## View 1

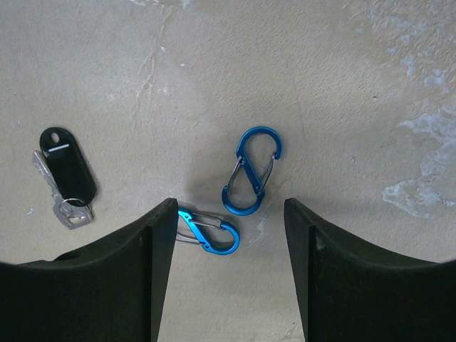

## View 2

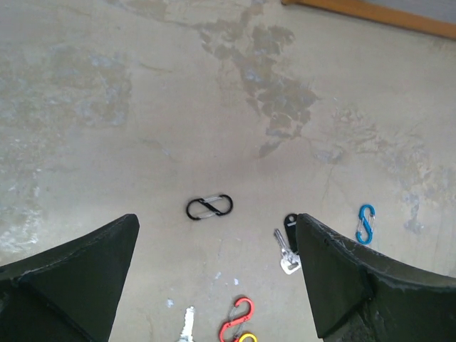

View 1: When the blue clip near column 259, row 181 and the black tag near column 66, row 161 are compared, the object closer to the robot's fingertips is the blue clip.
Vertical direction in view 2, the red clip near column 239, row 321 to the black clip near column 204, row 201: up.
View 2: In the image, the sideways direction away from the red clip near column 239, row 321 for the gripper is left.
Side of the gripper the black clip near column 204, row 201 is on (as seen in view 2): left
